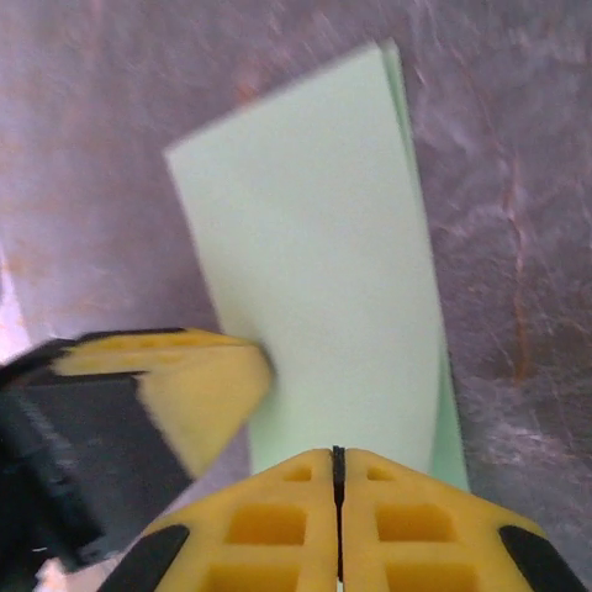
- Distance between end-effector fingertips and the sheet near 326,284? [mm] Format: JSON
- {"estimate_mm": 51}
